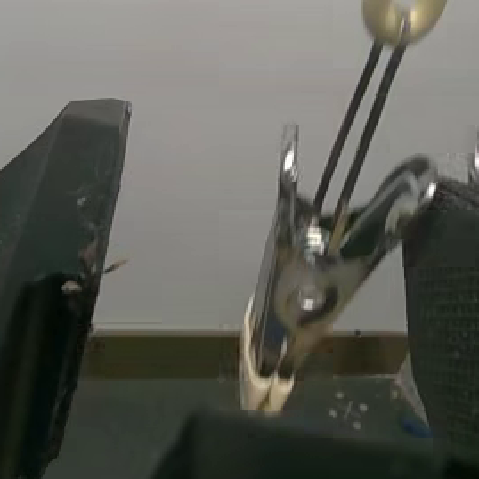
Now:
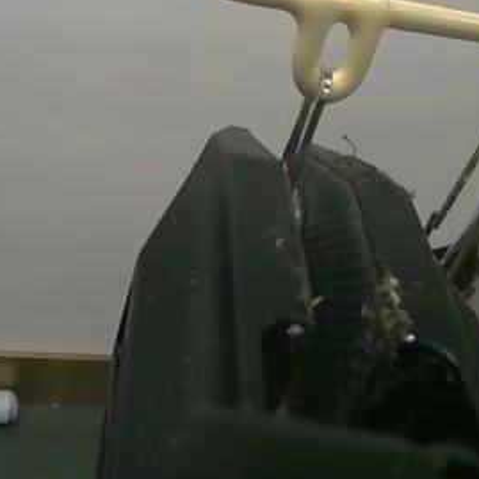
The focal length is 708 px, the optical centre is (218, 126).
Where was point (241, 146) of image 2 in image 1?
moved
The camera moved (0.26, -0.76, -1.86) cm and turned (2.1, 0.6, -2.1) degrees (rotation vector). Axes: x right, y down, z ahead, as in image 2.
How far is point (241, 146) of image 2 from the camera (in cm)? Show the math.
Same point in image 1: it moved, so can't triangulate
Depth: about 8.5 cm
